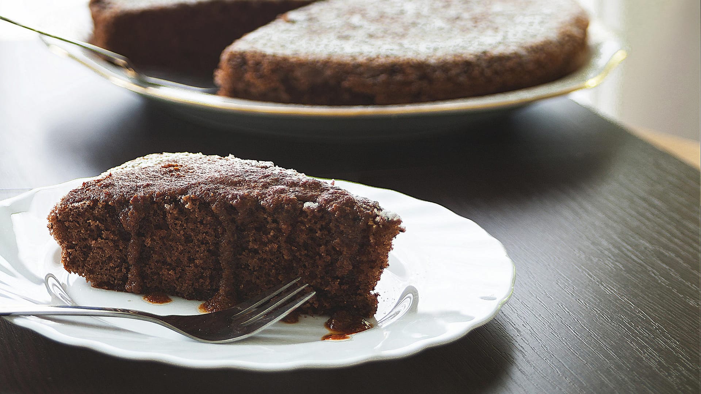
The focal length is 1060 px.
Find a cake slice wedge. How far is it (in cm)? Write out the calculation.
Position in the image: (225, 232)
Edges: (48, 218), (390, 249)
Size in pixels = √((390 - 48)² + (249 - 218)²) = 343 px
Real size ≈ 11.5 cm
Distance = focal length · real size / size in pixels = 1060 · 11.5 / 343 = 35.5 cm
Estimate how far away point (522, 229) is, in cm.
41.1
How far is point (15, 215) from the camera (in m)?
0.37
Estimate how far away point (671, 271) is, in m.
0.38
